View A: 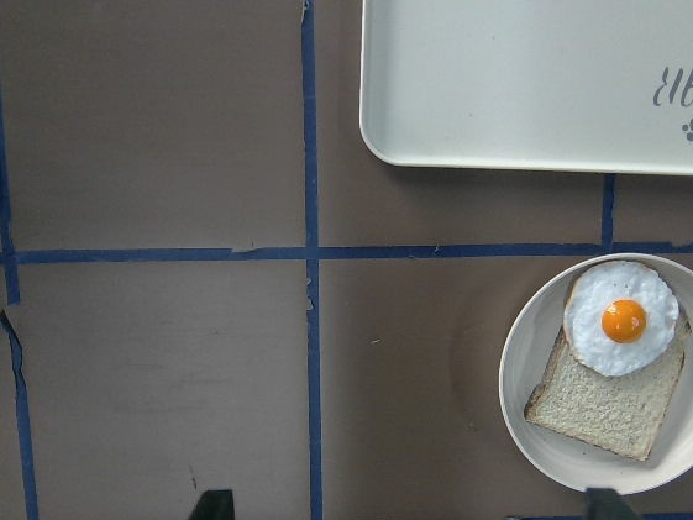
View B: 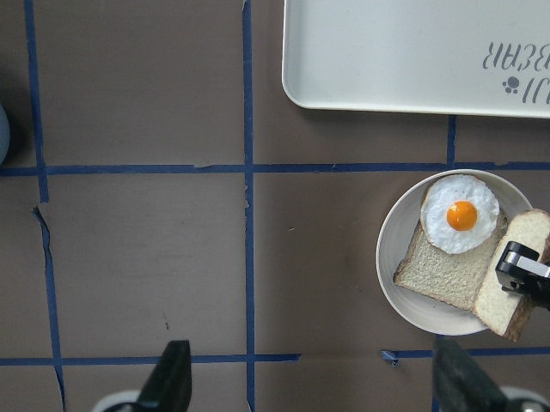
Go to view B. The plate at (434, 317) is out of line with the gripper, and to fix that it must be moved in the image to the left.
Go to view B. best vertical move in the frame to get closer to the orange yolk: up
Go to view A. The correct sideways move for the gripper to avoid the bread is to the left.
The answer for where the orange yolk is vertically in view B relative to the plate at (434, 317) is up.
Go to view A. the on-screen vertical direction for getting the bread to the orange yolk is up
